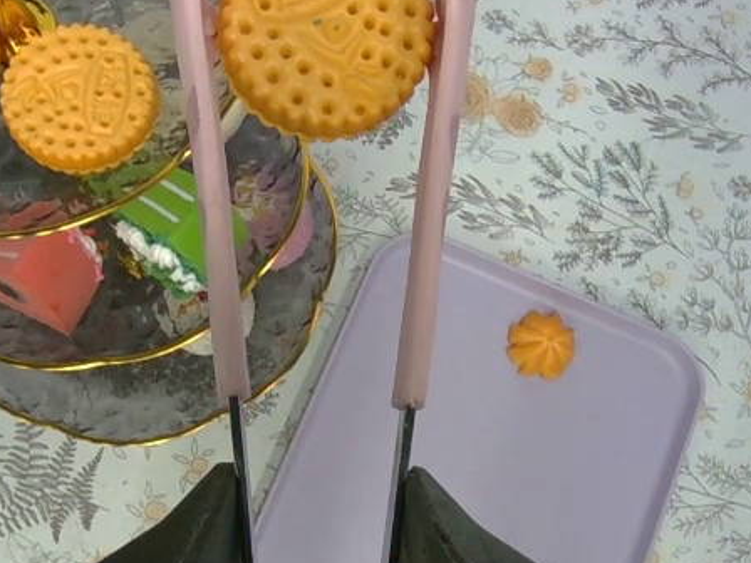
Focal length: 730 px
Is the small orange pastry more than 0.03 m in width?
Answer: Yes.
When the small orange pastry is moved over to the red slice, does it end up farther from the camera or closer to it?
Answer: Closer.
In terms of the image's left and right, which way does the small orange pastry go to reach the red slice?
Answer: Left.
